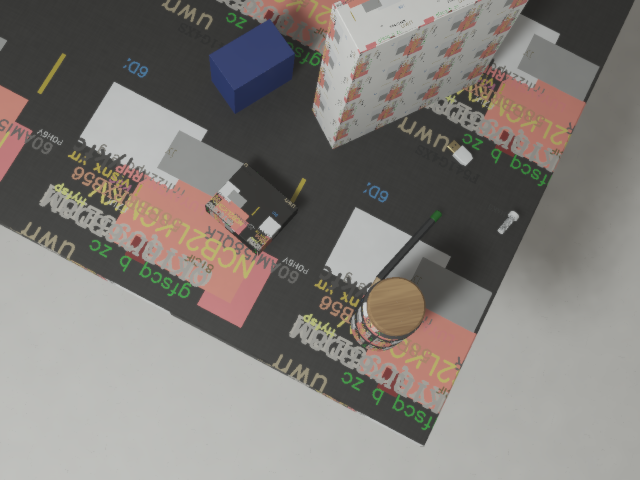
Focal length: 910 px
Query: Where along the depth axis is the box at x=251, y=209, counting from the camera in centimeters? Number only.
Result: 104.9
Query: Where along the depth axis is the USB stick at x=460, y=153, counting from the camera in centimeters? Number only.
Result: 110.4
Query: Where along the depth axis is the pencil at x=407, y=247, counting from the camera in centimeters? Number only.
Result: 107.3
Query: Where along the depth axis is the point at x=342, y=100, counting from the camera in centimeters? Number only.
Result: 96.2
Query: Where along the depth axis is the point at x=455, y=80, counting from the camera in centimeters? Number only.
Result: 107.7
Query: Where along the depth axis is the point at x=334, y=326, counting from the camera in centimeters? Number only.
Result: 105.5
